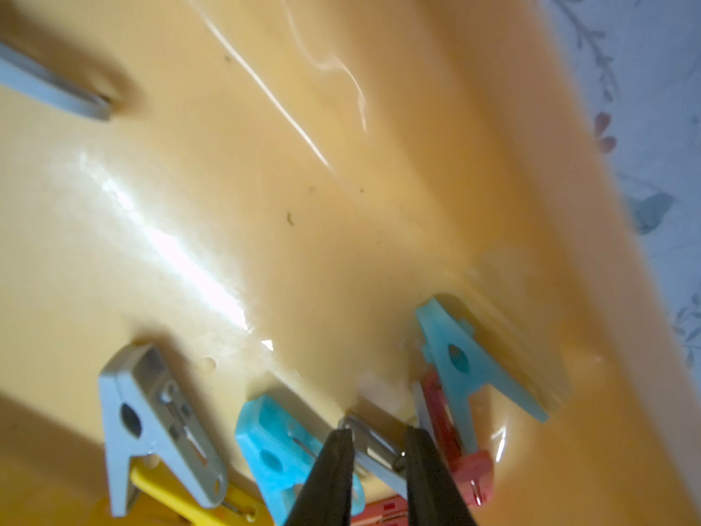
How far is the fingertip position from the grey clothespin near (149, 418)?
64 millimetres
